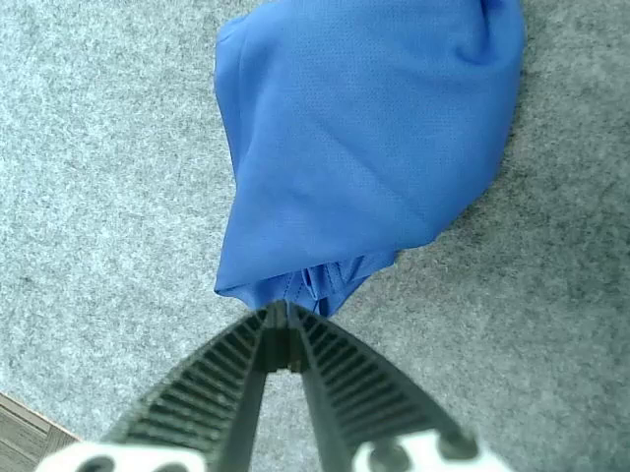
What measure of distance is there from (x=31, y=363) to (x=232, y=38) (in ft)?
0.78

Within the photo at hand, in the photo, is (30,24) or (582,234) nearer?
(582,234)

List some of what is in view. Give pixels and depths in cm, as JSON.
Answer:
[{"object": "blue shirt", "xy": [364, 138], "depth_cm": 18.3}]

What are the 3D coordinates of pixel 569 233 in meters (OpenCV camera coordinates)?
(0.126, -0.002, 0.220)

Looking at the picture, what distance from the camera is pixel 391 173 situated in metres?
0.18

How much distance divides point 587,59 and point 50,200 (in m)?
0.32

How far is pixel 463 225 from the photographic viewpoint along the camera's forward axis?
0.23 m

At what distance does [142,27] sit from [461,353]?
0.27m

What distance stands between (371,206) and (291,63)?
0.07 metres

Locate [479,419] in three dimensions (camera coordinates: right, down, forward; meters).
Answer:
(0.084, 0.092, 0.225)

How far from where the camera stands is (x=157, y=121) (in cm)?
27.2

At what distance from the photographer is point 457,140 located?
18.0 centimetres

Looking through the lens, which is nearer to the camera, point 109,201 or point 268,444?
point 268,444

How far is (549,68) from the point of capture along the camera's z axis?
0.22 metres

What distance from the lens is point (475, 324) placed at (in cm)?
22.7

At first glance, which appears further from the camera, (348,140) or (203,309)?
(203,309)

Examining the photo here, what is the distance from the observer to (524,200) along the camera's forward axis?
0.736ft

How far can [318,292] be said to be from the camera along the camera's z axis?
0.23 meters
